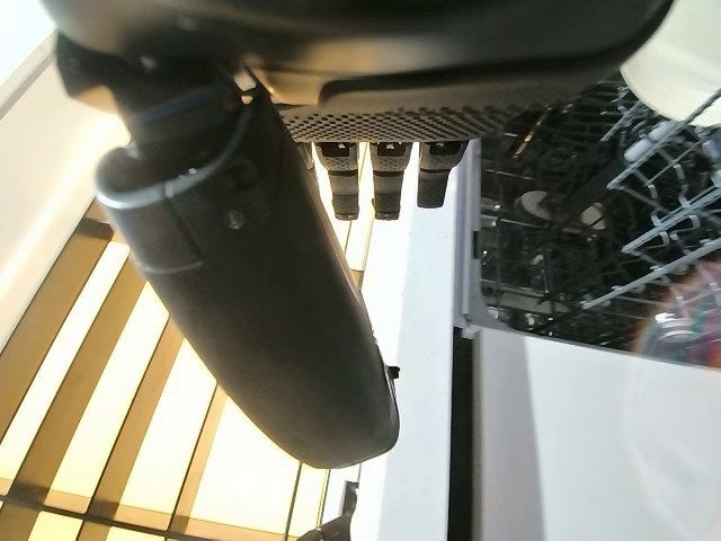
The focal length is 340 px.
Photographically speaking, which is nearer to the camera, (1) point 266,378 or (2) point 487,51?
(2) point 487,51

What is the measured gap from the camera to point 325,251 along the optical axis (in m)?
0.062

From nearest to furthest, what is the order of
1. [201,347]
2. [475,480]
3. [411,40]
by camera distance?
[411,40], [201,347], [475,480]

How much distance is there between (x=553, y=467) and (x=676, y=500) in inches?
3.67

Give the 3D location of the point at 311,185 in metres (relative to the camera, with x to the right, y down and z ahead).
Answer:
(-0.009, -0.017, 0.061)

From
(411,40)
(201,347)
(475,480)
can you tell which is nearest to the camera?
(411,40)

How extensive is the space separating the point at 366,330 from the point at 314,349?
0.016 m

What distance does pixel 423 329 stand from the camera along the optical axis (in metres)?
0.255

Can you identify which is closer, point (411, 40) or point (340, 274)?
point (411, 40)

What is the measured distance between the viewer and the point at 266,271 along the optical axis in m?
0.056

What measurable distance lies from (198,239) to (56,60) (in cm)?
2.7

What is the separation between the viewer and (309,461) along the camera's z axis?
3.62 inches

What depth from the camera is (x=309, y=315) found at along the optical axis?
0.063 m

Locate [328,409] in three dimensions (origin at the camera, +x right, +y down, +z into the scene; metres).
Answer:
(-0.007, 0.030, 0.079)

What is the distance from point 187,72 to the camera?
43 mm

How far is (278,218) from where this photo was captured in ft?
0.175

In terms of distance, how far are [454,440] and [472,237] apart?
0.161 metres

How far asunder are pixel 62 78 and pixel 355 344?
6.2 cm

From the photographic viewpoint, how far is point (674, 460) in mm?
240

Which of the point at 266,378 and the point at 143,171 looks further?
the point at 266,378

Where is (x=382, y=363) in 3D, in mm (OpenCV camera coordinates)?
(6, 22, 91)

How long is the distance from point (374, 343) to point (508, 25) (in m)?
0.065

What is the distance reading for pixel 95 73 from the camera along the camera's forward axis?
4.2 cm
